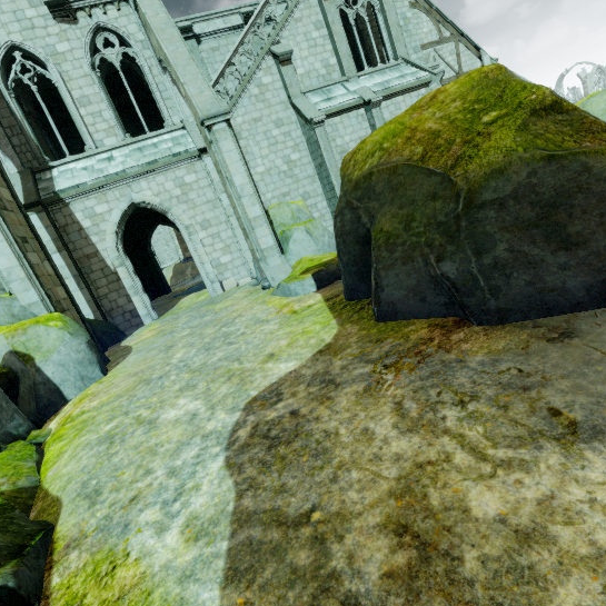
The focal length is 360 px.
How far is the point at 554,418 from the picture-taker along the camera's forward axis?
2.73 m

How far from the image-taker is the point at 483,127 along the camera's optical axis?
511 cm

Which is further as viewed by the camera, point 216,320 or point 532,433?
point 216,320

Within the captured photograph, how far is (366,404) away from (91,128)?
1606 centimetres

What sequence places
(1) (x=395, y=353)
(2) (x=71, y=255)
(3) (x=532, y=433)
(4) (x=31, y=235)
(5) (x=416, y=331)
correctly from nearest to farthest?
(3) (x=532, y=433)
(1) (x=395, y=353)
(5) (x=416, y=331)
(4) (x=31, y=235)
(2) (x=71, y=255)

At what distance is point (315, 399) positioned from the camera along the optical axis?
432 centimetres

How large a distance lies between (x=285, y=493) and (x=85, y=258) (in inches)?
566

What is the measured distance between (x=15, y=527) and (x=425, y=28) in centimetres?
2882

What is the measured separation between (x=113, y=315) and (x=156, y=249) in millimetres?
36932

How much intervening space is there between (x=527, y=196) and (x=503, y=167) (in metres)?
0.48

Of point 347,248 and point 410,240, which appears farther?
point 347,248

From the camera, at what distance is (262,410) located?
4551mm

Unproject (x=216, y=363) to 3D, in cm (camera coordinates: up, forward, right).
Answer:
(-115, 700, -169)

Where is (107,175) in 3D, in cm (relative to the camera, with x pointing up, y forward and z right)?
(520, 1436, -791)

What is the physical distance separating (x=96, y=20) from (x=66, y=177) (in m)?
6.32

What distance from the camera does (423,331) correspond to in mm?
4905

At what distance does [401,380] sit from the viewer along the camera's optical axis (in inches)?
157

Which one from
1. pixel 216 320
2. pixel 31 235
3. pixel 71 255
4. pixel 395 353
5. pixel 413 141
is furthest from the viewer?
pixel 71 255

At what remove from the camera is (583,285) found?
12.8 feet

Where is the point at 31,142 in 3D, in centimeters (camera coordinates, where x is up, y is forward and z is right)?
(619, 1368, -1044)

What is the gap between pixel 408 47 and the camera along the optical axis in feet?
69.1

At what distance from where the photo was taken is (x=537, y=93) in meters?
4.96

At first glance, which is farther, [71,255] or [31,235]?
[71,255]
